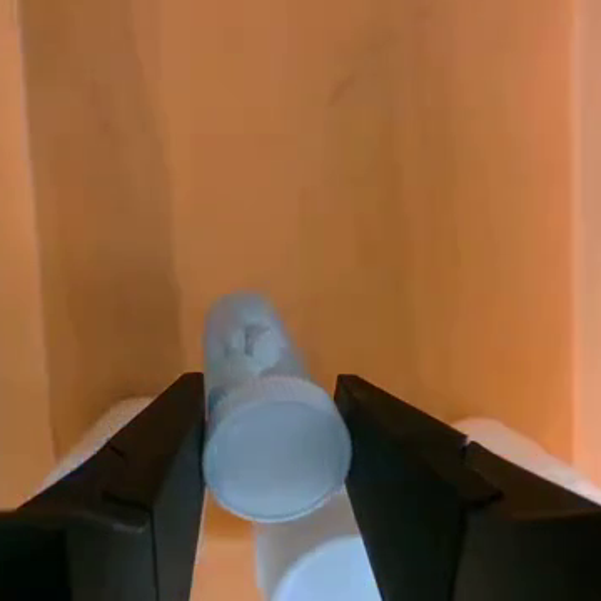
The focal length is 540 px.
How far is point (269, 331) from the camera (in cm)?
13.6
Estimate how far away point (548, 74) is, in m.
0.16
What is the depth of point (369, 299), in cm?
16.6
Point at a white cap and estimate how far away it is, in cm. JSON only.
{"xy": [277, 444], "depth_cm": 9.0}
